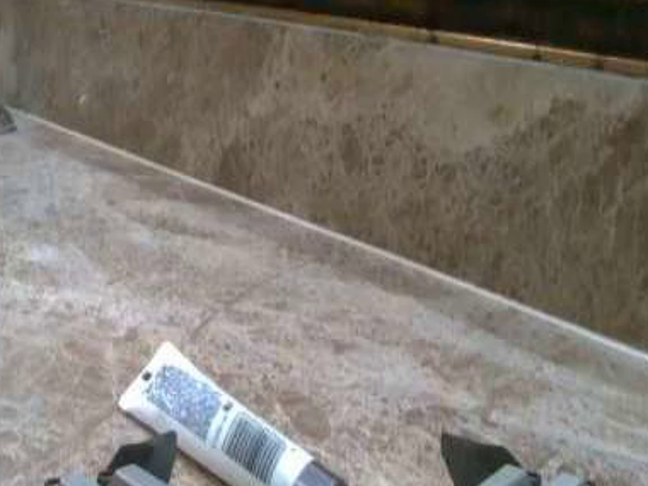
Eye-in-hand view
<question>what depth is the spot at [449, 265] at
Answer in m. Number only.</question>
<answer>0.417</answer>
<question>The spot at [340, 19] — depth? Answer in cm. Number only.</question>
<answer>44.3</answer>
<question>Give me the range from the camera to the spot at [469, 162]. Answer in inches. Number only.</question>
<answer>15.8</answer>
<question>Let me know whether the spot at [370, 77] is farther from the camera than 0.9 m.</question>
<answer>no</answer>
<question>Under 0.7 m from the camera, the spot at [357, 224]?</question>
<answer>yes</answer>
